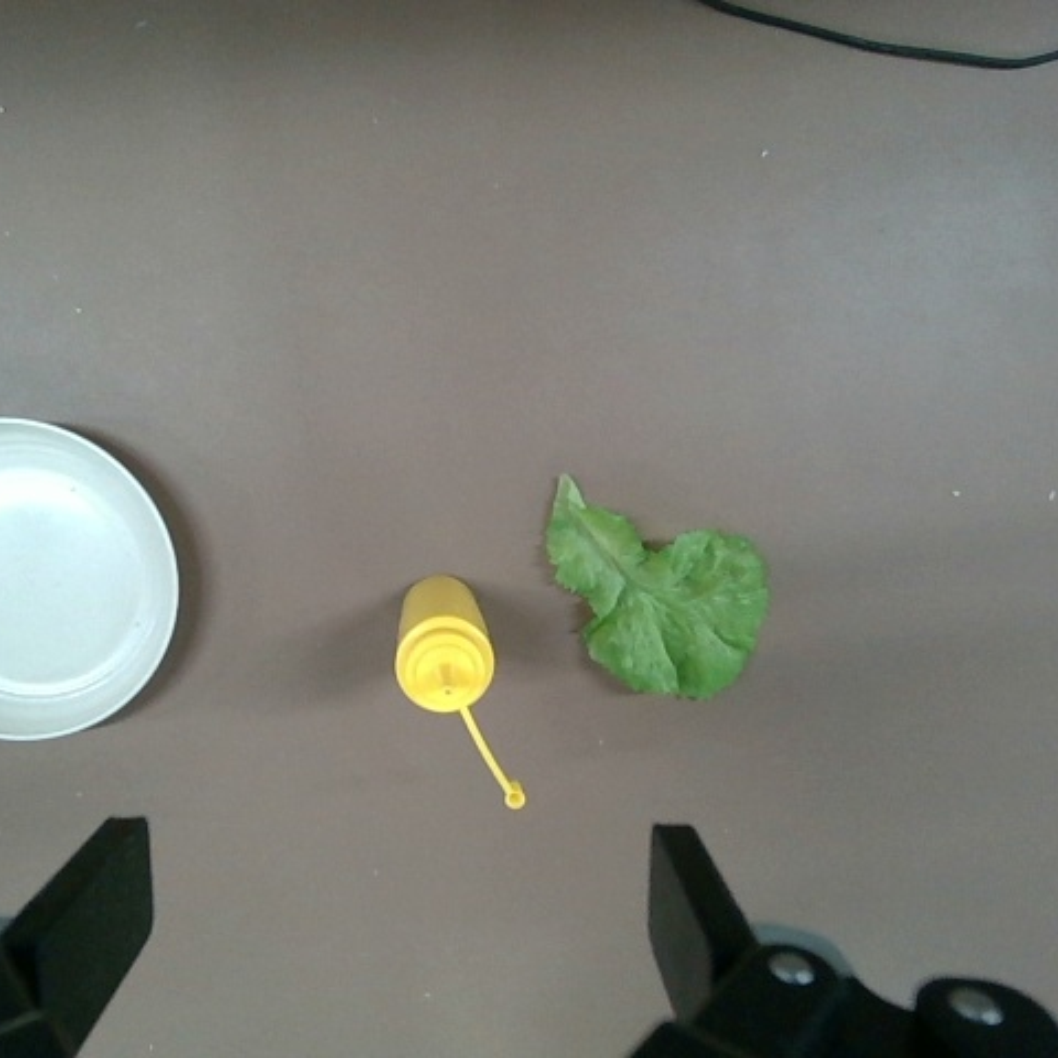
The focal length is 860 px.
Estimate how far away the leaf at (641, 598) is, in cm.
56.5
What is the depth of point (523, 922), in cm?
57.9
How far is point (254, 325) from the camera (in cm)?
52.5
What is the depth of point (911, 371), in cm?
54.3
